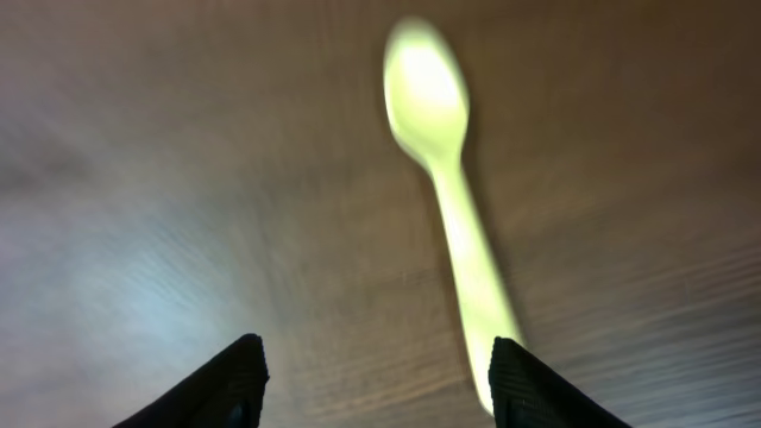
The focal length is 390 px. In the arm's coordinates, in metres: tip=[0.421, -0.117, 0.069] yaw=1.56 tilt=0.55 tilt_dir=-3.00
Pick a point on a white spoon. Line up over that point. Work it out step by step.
White spoon: at (423, 83)
Going straight down, the gripper lands at: (393, 311)
Error right in the picture ≈ 0.015 m
Error up in the picture ≈ 0.102 m
Picture right, in the arm's axes = (cos(yaw), sin(yaw)) = (cos(1.56), sin(1.56)) = (0.011, 1.000)
Picture up, in the arm's axes = (-sin(yaw), cos(yaw)) = (-1.000, 0.011)
Move = error right · picture right + error up · picture up = 0.015 · (0.011, 1.000) + 0.102 · (-1.000, 0.011) = (-0.102, 0.016) m
New position = tip + move = (0.421, -0.117) + (-0.102, 0.016) = (0.319, -0.101) m
Distance to move = √((-0.102)² + 0.016²) = 0.103 m
Already lined up (within 0.02 m)? 0.103 ≥ 0.02, so no
